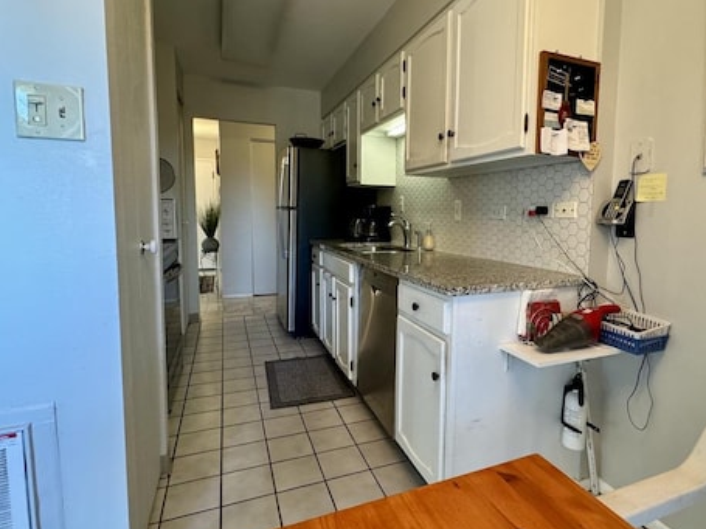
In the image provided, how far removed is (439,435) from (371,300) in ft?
2.85

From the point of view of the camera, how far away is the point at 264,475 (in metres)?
1.92

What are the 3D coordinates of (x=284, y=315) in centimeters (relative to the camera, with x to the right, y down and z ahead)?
(-63, 49, 406)

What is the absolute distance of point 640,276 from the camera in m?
1.46

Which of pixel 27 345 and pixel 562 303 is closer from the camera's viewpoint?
pixel 27 345

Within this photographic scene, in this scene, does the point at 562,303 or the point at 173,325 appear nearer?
the point at 562,303

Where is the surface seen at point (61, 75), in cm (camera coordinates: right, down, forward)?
(-72, -48, 107)

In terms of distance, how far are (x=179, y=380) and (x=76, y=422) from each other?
1.92 meters

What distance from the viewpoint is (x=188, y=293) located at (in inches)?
177

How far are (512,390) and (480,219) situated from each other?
1093 mm

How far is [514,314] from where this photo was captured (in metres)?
1.52

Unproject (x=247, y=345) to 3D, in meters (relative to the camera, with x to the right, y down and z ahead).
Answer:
(-0.90, 0.70, 3.72)

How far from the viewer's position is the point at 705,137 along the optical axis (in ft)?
3.94

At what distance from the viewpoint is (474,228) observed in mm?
2386

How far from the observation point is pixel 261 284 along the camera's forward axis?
19.2 feet

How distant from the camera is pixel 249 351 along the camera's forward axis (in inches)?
140

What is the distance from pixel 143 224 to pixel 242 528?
3.97 feet

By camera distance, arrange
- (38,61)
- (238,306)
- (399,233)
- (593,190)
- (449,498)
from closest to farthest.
(449,498), (38,61), (593,190), (399,233), (238,306)

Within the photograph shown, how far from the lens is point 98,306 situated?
1.15 metres

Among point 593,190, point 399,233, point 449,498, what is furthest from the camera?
point 399,233

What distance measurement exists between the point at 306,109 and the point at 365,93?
176 centimetres

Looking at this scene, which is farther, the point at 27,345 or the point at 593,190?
the point at 593,190

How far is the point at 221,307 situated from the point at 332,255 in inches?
106
